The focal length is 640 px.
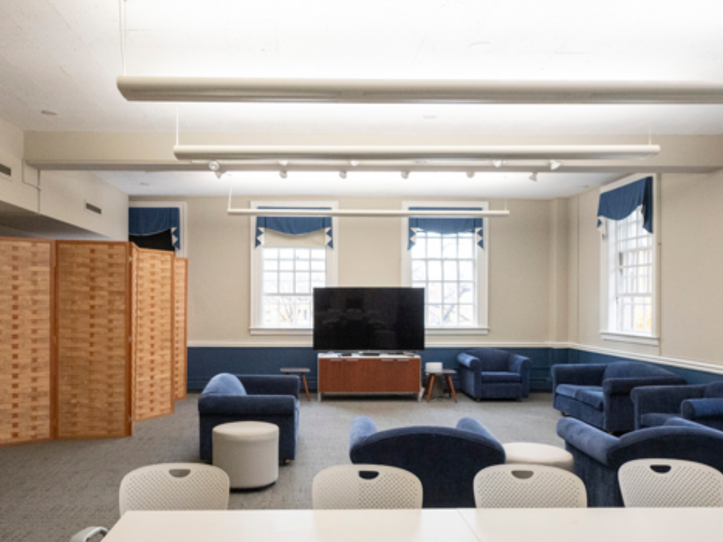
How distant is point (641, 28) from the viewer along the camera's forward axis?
4.17m

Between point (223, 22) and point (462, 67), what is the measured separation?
5.92 ft

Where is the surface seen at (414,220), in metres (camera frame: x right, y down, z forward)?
(0.81, -0.78, 10.27)

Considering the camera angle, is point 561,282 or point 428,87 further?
point 561,282

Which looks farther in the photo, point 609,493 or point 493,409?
point 493,409

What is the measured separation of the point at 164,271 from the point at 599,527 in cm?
761

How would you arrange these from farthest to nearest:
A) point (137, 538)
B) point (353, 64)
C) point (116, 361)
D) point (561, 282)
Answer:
point (561, 282) → point (116, 361) → point (353, 64) → point (137, 538)

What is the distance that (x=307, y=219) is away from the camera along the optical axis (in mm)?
10087

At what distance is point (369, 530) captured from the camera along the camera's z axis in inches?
86.0

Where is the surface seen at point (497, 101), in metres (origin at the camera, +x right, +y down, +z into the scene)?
(0.78, -0.97, 3.81)

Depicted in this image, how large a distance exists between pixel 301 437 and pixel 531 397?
177 inches

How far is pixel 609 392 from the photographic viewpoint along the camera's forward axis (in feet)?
21.9

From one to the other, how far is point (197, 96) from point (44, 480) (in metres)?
3.51

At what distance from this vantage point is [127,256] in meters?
6.91

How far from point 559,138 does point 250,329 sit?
568 cm

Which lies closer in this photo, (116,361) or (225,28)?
(225,28)

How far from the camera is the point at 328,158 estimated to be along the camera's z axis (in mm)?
5711

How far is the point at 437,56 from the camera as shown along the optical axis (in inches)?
182

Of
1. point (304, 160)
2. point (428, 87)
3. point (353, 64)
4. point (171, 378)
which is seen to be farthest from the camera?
point (171, 378)

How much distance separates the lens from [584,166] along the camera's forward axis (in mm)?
6387

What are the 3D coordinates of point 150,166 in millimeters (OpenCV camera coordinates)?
(-2116, -1037, 6414)

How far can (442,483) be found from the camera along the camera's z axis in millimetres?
3663

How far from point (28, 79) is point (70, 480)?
317 centimetres
